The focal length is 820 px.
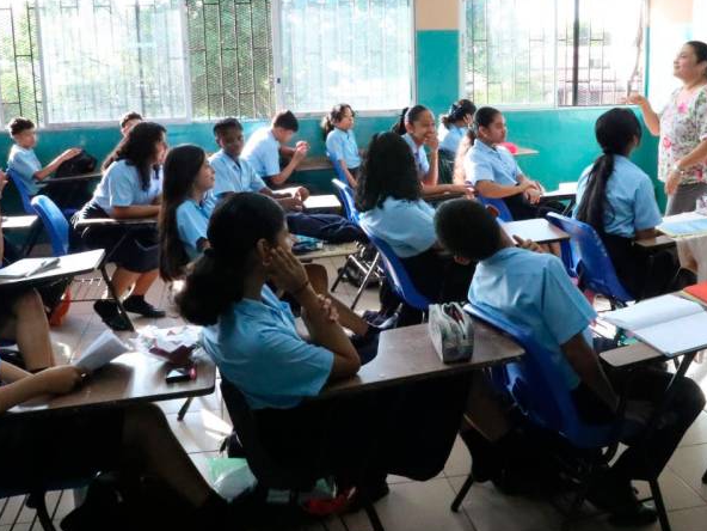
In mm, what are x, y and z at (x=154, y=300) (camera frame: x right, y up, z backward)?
(-1302, -228, -5391)

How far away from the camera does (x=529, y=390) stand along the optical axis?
7.64 feet

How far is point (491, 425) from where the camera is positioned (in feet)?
8.27

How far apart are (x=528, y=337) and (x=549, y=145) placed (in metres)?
5.73

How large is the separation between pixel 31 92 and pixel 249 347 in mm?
5947

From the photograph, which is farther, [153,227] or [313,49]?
[313,49]

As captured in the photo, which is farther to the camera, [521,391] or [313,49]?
[313,49]

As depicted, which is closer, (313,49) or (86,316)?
(86,316)

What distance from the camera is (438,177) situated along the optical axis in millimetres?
6683

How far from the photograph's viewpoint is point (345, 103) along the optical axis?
713 centimetres

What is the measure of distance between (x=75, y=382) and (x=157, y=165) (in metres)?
2.92

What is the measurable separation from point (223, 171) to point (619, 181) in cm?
254

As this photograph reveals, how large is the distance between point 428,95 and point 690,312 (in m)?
5.32

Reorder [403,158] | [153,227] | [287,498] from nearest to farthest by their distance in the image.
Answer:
[287,498], [403,158], [153,227]

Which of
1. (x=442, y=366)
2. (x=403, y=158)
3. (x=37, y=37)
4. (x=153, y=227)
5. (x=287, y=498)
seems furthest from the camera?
(x=37, y=37)

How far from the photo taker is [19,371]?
2.34 metres

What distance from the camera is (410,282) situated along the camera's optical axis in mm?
3574

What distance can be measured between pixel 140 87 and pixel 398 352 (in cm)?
566

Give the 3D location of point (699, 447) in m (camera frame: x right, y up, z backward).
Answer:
(1.30, -0.68, -3.05)

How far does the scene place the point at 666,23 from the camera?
23.5ft

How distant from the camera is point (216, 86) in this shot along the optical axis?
23.6 feet

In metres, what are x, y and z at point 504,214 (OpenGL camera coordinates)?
(0.91, 0.31, -4.91)

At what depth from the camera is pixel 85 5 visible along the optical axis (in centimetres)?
697
